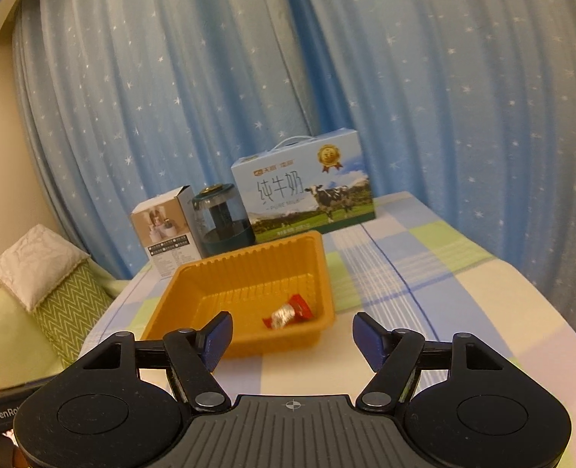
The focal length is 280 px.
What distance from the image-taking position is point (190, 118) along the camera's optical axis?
859mm

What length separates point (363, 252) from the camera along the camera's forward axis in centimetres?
51.3

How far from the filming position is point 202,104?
816mm

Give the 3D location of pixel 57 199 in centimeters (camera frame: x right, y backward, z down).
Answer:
(-128.2, -119.0, -21.3)

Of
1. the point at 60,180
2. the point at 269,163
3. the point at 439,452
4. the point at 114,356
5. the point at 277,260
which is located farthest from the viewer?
the point at 60,180

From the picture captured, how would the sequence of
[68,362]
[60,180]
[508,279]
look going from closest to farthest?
[508,279], [68,362], [60,180]

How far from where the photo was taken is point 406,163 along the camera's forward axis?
29.27 inches

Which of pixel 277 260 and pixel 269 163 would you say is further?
pixel 269 163

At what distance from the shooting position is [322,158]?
576 millimetres

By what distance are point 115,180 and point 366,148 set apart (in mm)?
1076

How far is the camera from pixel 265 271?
0.49 m

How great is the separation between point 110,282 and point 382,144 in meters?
1.37

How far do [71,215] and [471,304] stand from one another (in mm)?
1717

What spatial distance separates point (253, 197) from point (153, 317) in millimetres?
326

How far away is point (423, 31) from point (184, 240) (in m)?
0.82

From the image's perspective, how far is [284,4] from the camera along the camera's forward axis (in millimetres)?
578

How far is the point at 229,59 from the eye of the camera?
2.562ft

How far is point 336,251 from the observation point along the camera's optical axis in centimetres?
54.6

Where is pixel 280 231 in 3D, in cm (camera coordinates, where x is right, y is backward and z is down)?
(-1.7, -63.4, -0.5)

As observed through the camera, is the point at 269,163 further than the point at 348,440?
Yes

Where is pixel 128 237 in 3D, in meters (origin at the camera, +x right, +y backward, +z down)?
(-0.771, -1.225, 0.006)

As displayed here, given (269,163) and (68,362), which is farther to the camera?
(68,362)

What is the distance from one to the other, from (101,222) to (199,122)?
82.8 cm
